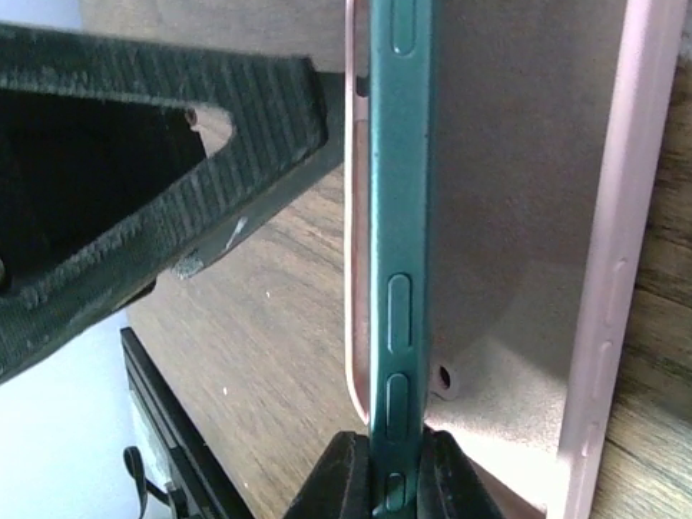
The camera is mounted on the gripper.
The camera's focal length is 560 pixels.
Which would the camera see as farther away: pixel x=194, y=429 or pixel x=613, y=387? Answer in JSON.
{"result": "pixel x=194, y=429"}
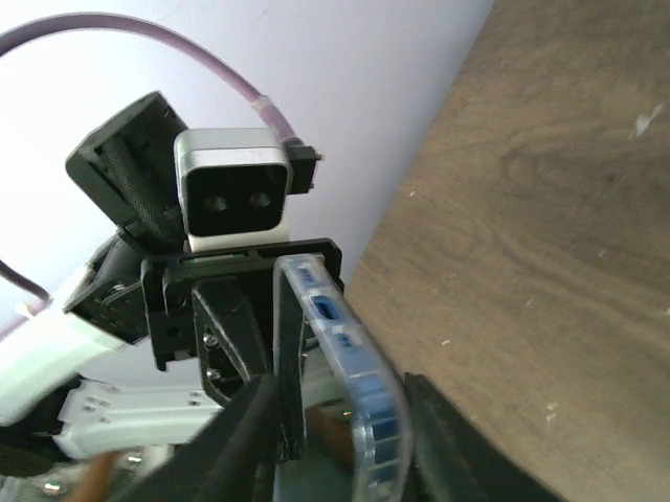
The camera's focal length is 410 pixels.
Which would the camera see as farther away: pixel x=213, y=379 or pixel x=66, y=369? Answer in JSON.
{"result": "pixel x=66, y=369"}
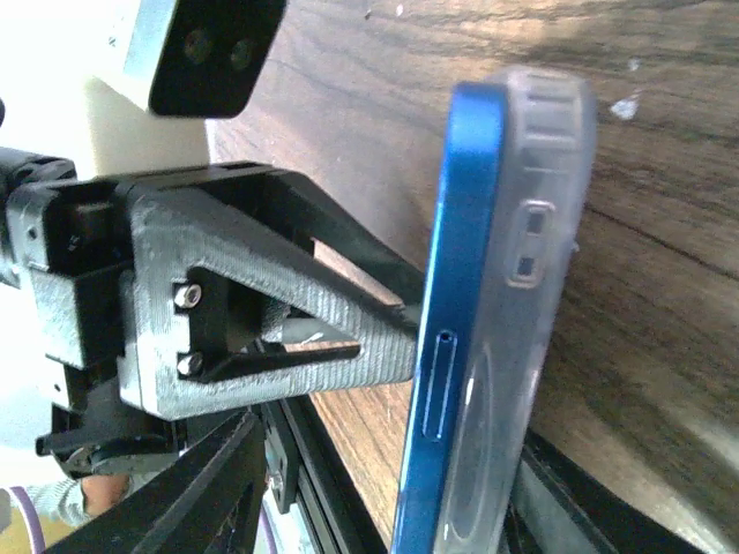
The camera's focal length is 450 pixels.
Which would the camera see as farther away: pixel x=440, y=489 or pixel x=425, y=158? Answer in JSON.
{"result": "pixel x=425, y=158"}
